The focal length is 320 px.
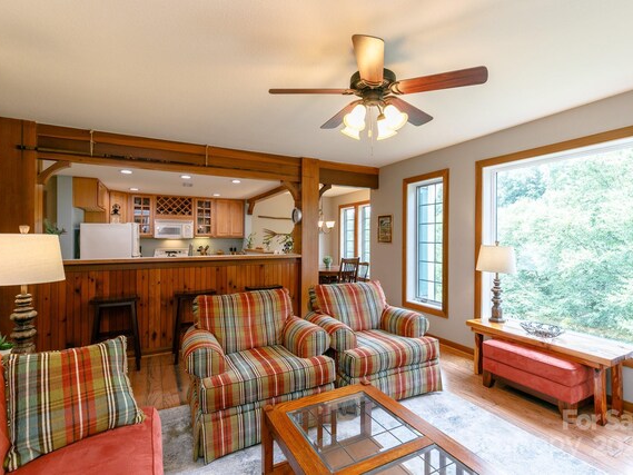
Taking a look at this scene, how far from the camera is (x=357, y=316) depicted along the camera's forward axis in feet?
9.78

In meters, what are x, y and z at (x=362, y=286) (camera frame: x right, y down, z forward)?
(0.45, 0.48, 3.17)

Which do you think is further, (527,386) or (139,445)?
(527,386)

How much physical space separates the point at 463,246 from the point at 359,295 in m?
1.48

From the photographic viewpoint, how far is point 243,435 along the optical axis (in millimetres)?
1968

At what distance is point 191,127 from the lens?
317 cm

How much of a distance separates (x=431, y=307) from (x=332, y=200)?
4569mm

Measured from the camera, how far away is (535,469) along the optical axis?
1807 mm

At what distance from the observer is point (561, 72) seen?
2.09 m

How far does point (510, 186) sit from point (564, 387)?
1.96 metres

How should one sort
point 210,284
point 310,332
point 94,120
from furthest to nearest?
point 210,284 → point 94,120 → point 310,332

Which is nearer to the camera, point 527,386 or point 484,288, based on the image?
point 527,386

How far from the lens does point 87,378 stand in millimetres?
1454

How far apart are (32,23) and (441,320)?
4363mm

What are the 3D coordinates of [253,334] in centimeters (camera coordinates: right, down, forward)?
(-49, 75, 250)

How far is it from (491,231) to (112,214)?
256 inches

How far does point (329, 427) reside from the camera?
1.64 m

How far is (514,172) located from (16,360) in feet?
13.2

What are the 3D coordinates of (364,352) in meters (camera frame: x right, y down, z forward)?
(0.36, 0.86, 2.41)

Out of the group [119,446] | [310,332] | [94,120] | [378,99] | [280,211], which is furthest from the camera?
[280,211]

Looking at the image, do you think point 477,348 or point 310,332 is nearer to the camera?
point 310,332

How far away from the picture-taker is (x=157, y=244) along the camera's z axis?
23.8 feet

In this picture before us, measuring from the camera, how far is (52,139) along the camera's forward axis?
318 centimetres
